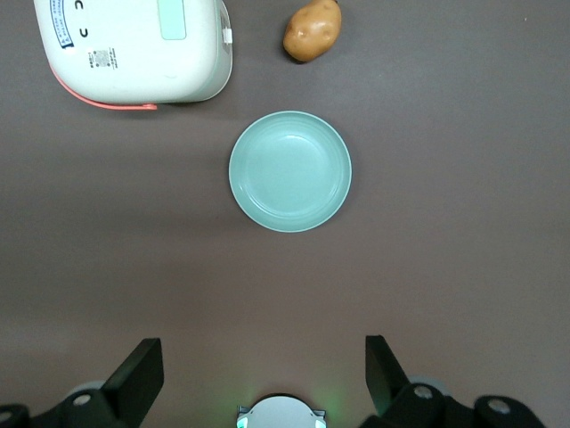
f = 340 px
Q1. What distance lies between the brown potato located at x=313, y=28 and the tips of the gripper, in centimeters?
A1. Measured at the fingertips, my distance to the brown potato located at x=313, y=28 is 44.2 cm.

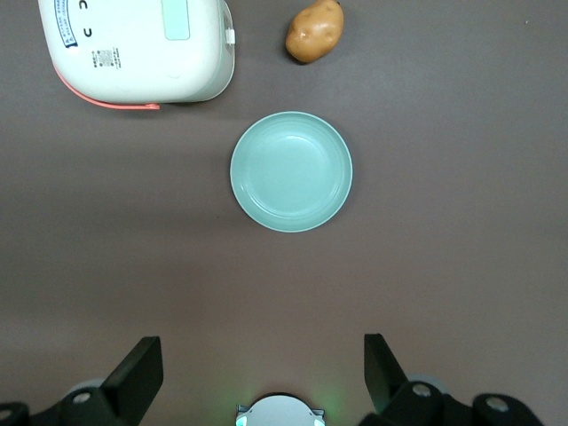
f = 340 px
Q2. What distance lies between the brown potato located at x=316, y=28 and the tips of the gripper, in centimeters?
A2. Measured at the fingertips, my distance to the brown potato located at x=316, y=28 is 44.2 cm.

